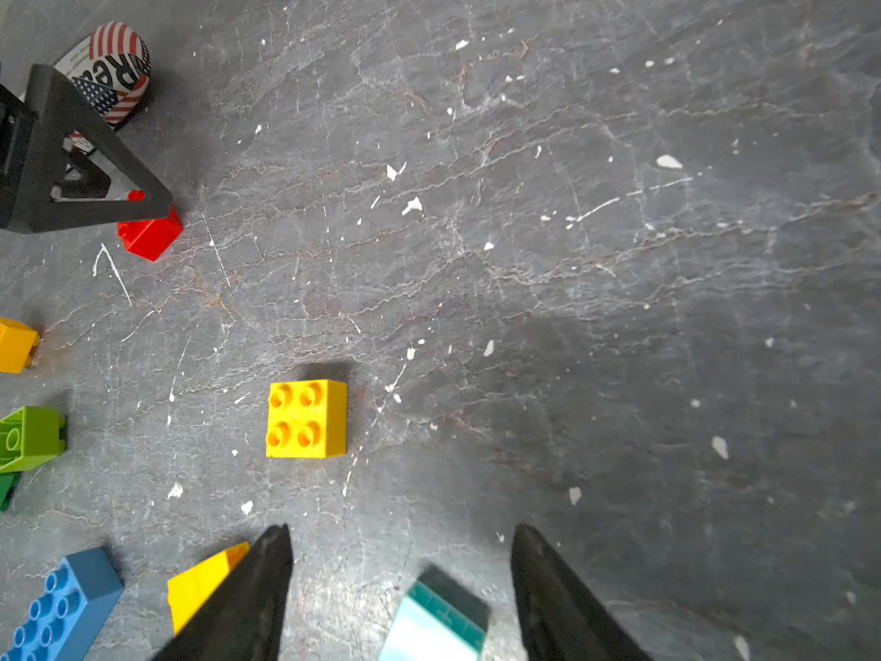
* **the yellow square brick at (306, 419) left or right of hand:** left
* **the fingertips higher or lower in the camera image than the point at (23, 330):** lower
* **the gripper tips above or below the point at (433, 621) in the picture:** above
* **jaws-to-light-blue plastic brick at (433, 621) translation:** 10 mm to the right, 63 mm down, 15 mm forward
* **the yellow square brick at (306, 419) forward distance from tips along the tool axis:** 70 mm
